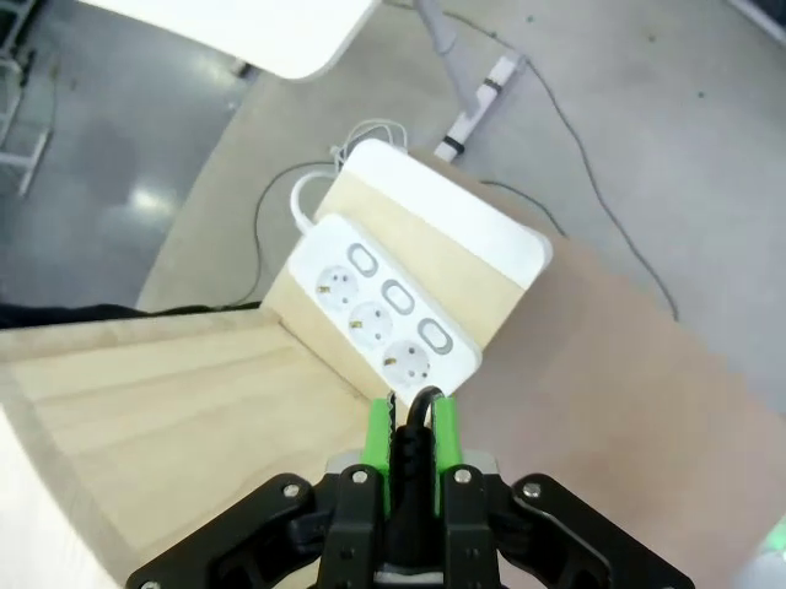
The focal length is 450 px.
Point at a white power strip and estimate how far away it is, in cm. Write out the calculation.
Location: (375, 303)
Opposite edges: (307, 232), (455, 390)
Apparent size = √((455 − 307)² + (390 − 232)²) = 216 px
Physical size ≈ 17.6 cm
Depth = focal length × physical size ÷ apparent size = 450 × 17.6 ÷ 216 = 36.7 cm
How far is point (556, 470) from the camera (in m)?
0.395
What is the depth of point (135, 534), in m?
0.141
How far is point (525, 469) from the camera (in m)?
0.405
